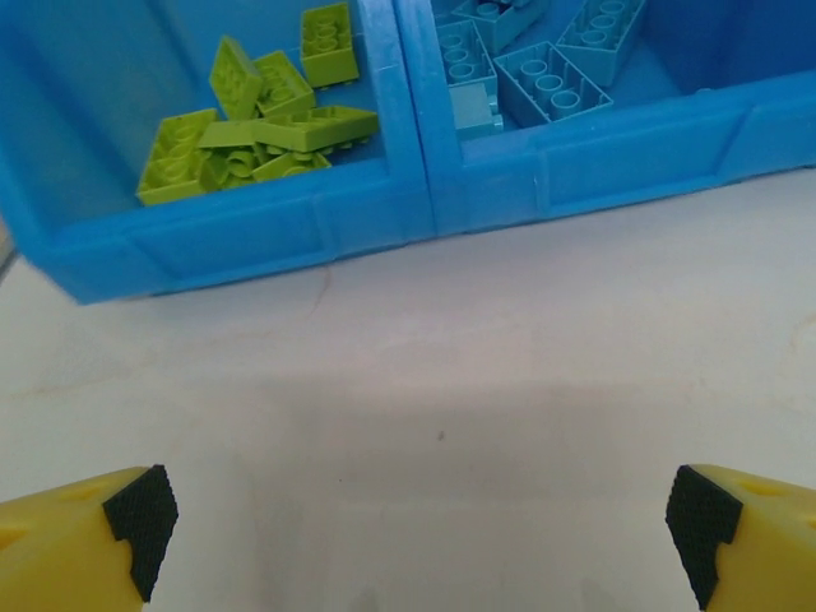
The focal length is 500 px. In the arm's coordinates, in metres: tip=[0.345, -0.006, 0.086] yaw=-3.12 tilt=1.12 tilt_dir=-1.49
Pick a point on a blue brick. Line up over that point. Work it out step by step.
Blue brick: at (500, 22)
Spot straight below the gripper: (450, 568)
Gap right in the picture: about 0.047 m
Gap up in the picture: about 0.277 m
Picture right, in the arm's axes = (cos(yaw), sin(yaw)) = (cos(-3.12), sin(-3.12)) = (-1.000, -0.022)
Picture up, in the arm's axes = (-sin(yaw), cos(yaw)) = (0.022, -1.000)
Move = gap right * picture right + gap up * picture up = 0.047 * (-1.000, -0.022) + 0.277 * (0.022, -1.000) = (-0.041, -0.278) m
Goal = tip + move = (0.345, -0.006) + (-0.041, -0.278) = (0.304, -0.284) m
Length of the move = sqrt((-0.041)^2 + (-0.278)^2) = 0.281 m
Lined up to begin with (within 0.02 m)? 0.281 >= 0.02, so no
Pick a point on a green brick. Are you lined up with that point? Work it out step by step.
Green brick: at (327, 50)
Spot straight below the gripper: (450, 568)
Gap right in the picture: about -0.055 m
Gap up in the picture: about 0.271 m
Picture right, in the arm's axes = (cos(yaw), sin(yaw)) = (cos(-3.12), sin(-3.12)) = (-1.000, -0.022)
Picture up, in the arm's axes = (-sin(yaw), cos(yaw)) = (0.022, -1.000)
Move = gap right * picture right + gap up * picture up = -0.055 * (-1.000, -0.022) + 0.271 * (0.022, -1.000) = (0.061, -0.270) m
Goal = tip + move = (0.345, -0.006) + (0.061, -0.270) = (0.406, -0.276) m
Length of the move = sqrt(0.061^2 + (-0.270)^2) = 0.277 m
Lined up (within 0.02 m)? 0.277 >= 0.02, so no
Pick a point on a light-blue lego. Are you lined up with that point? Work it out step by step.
Light-blue lego: at (599, 38)
Spot straight below the gripper: (450, 568)
Gap right in the picture: about 0.097 m
Gap up in the picture: about 0.248 m
Picture right, in the arm's axes = (cos(yaw), sin(yaw)) = (cos(-3.12), sin(-3.12)) = (-1.000, -0.022)
Picture up, in the arm's axes = (-sin(yaw), cos(yaw)) = (0.022, -1.000)
Move = gap right * picture right + gap up * picture up = 0.097 * (-1.000, -0.022) + 0.248 * (0.022, -1.000) = (-0.092, -0.250) m
Goal = tip + move = (0.345, -0.006) + (-0.092, -0.250) = (0.253, -0.256) m
Length of the move = sqrt((-0.092)^2 + (-0.250)^2) = 0.266 m
Lined up (within 0.02 m)? 0.266 >= 0.02, so no
